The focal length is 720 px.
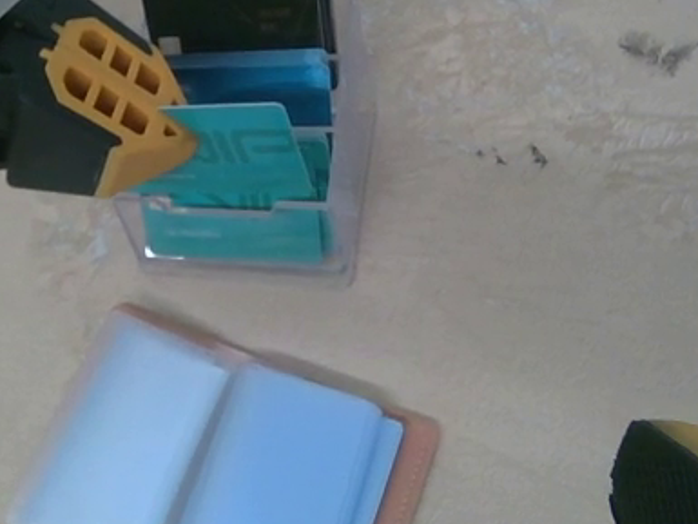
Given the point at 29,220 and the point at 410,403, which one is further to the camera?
the point at 29,220

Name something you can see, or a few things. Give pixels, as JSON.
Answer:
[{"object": "clear rack", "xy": [338, 240]}]

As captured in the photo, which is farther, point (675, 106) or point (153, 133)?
point (675, 106)

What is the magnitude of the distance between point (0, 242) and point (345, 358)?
0.20m

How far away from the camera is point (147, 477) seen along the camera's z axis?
296 mm

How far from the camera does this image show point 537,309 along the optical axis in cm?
30.3

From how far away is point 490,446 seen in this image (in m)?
0.29

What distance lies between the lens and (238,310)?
0.33 meters

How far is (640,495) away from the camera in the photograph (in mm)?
96

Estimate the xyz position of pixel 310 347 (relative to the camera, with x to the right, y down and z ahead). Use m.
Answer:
(-0.017, 0.036, 0.314)

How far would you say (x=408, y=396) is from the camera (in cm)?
29.9

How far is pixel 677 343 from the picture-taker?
288 millimetres

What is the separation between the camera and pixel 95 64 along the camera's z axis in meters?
0.23

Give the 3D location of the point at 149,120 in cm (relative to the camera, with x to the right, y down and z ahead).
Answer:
(-7.0, -5.0, 24.4)

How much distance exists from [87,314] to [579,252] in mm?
226

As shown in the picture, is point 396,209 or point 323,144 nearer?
point 323,144

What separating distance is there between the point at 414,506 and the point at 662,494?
201 millimetres

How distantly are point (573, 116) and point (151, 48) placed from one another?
0.19m
